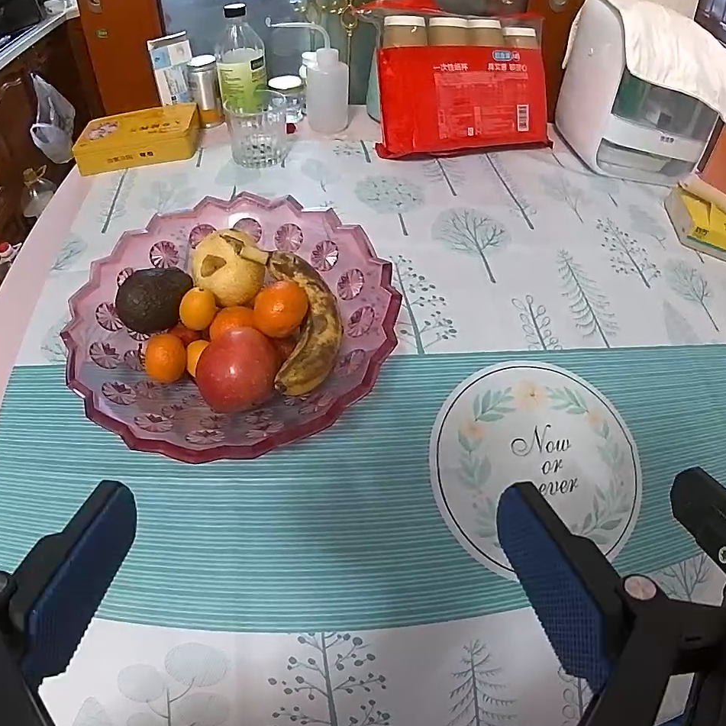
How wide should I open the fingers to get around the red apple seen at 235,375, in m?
It's about 0.062 meters across.

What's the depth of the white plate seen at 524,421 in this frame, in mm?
I'd estimate 378 millimeters.

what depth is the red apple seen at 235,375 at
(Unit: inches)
It's roughly 12.9 inches from the lens.

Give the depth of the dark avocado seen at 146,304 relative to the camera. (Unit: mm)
I'd estimate 367 millimeters.

